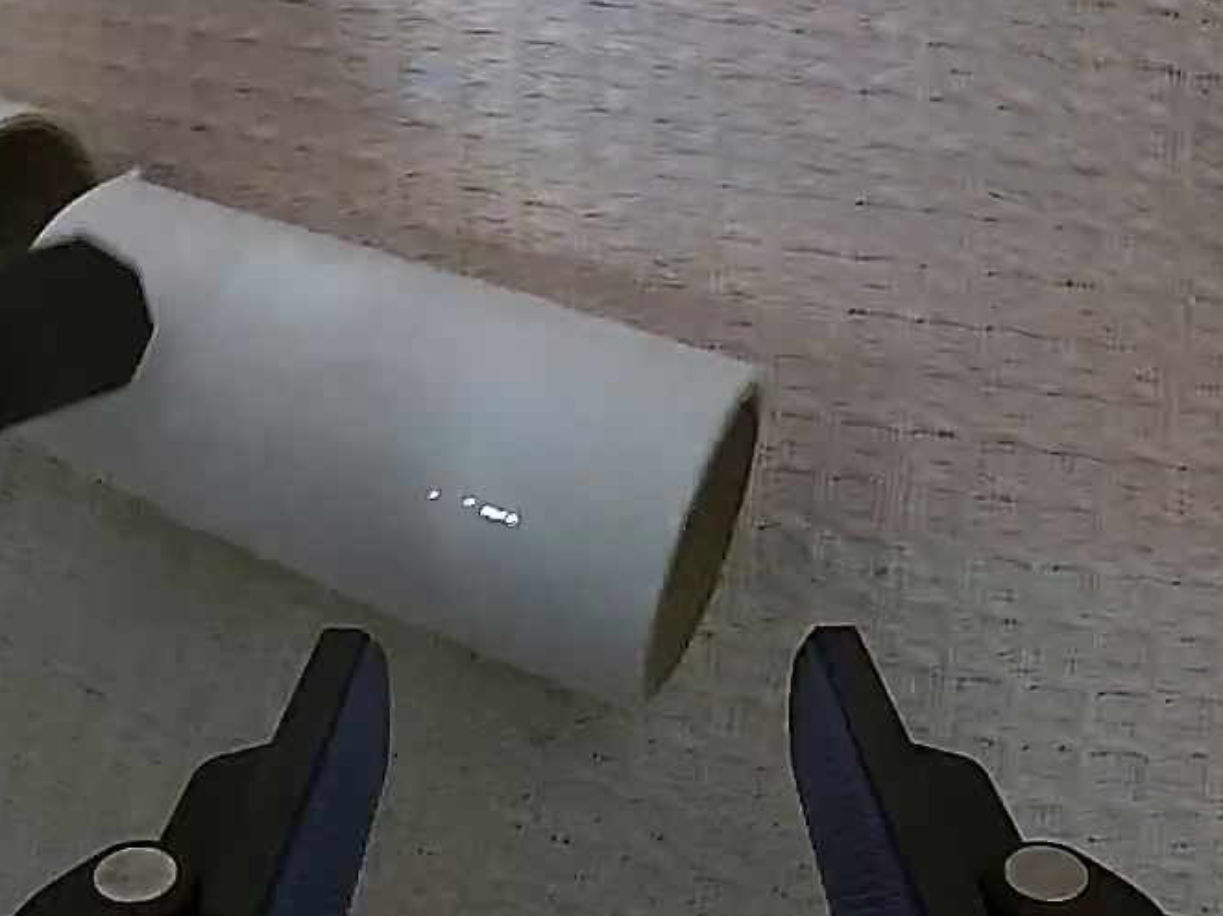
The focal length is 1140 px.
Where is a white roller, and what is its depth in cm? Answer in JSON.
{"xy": [518, 475], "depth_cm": 12.9}
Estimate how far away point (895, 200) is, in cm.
15.9
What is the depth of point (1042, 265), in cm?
15.3
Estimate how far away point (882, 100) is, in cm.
15.7
